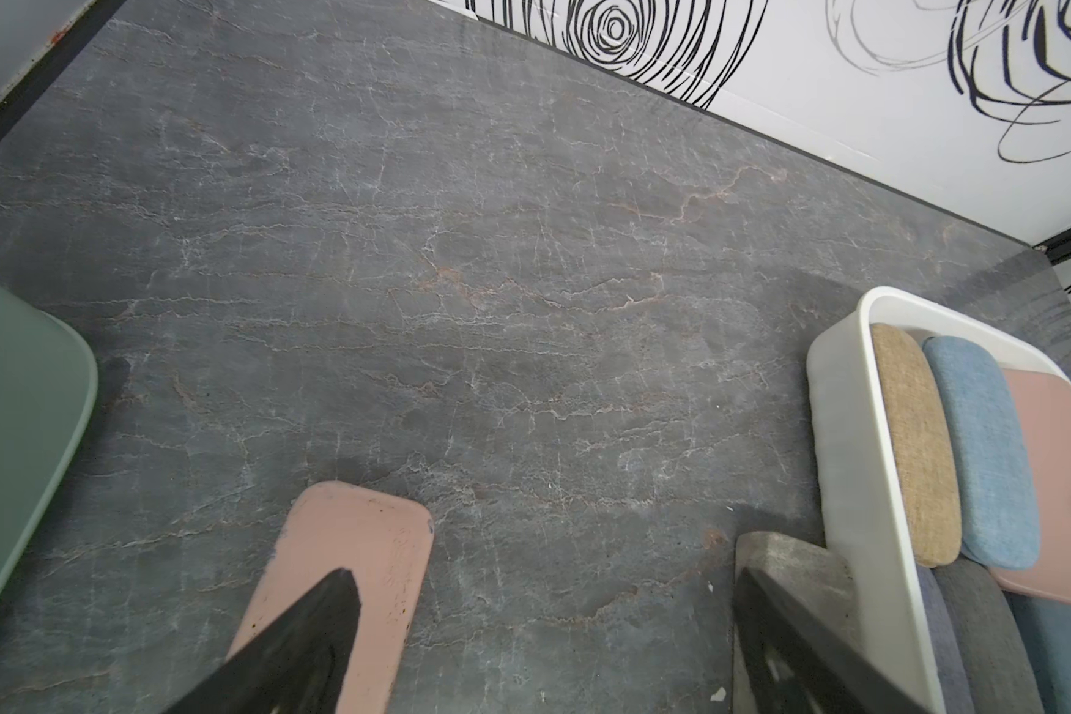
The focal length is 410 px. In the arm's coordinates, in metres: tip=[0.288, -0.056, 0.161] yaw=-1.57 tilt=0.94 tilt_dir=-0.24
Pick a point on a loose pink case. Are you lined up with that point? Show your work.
Loose pink case: pixel (359, 553)
Spot straight below the gripper: (461, 566)
Offset right in the image ≈ -0.052 m
Offset up in the image ≈ 0.006 m
Image right, in the arm's axes = (cos(yaw), sin(yaw)) = (cos(-1.57), sin(-1.57)) = (0.001, -1.000)
Image up, in the arm's axes = (-sin(yaw), cos(yaw)) = (1.000, 0.001)
Move = offset right × image right + offset up × image up = -0.052 × (0.001, -1.000) + 0.006 × (1.000, 0.001) = (0.006, 0.052) m
Goal = tip + move = (0.288, -0.056) + (0.006, 0.052) = (0.294, -0.004) m
Length of the move = √(0.006² + 0.052²) = 0.052 m
Lined up (within 0.02 m)? 0.052 ≥ 0.02, so no
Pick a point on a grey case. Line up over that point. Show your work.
Grey case: pixel (786, 564)
Spot straight below the gripper: (461, 566)
Offset right in the image ≈ 0.195 m
Offset up in the image ≈ -0.001 m
Image right, in the arm's axes = (cos(yaw), sin(yaw)) = (cos(-1.57), sin(-1.57)) = (0.001, -1.000)
Image up, in the arm's axes = (-sin(yaw), cos(yaw)) = (1.000, 0.001)
Move = offset right × image right + offset up × image up = 0.195 × (0.001, -1.000) + (-0.001) × (1.000, 0.001) = (-0.001, -0.195) m
Goal = tip + move = (0.288, -0.056) + (-0.001, -0.195) = (0.287, -0.251) m
Length of the move = √((-0.001)² + (-0.195)²) = 0.195 m
Lined up before moving (within 0.02 m)? 0.195 ≥ 0.02, so no
